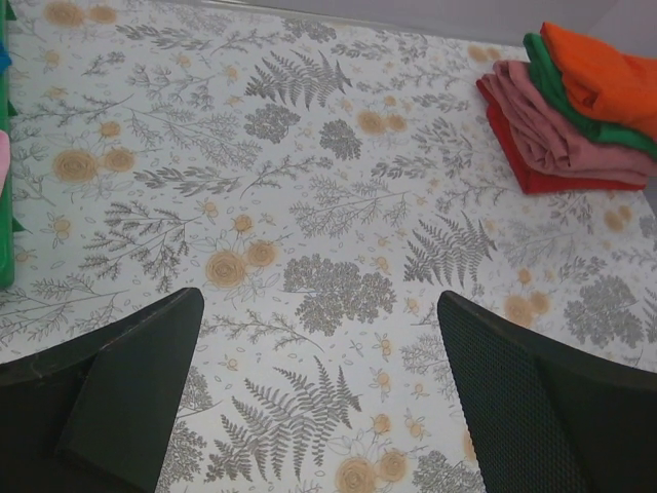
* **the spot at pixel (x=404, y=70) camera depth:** 608 mm
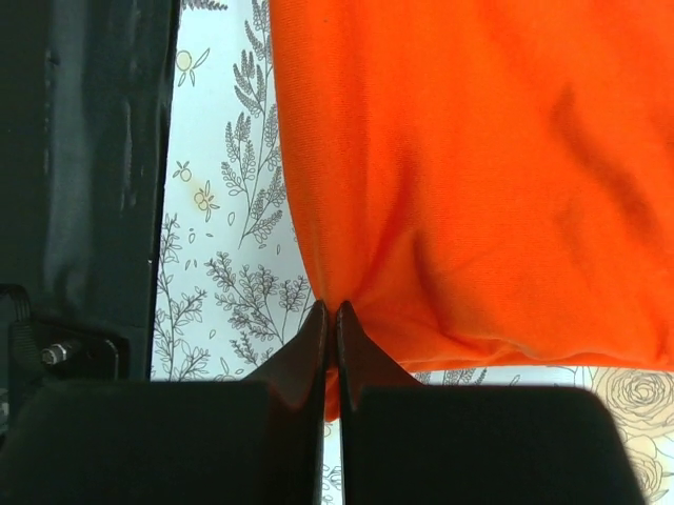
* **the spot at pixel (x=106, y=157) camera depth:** 206 mm
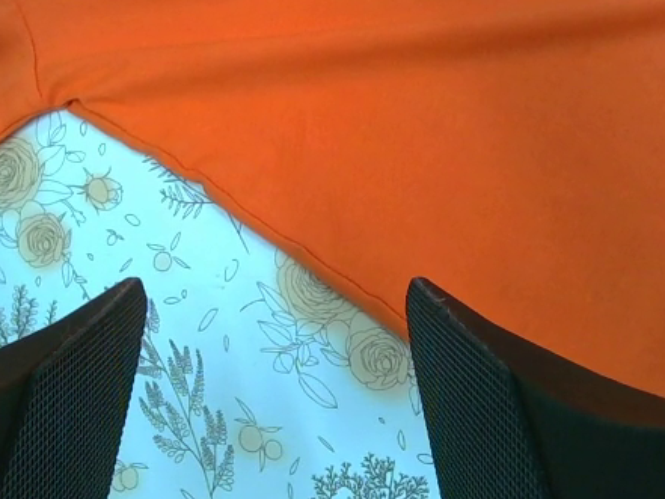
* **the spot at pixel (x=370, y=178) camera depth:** 262 mm
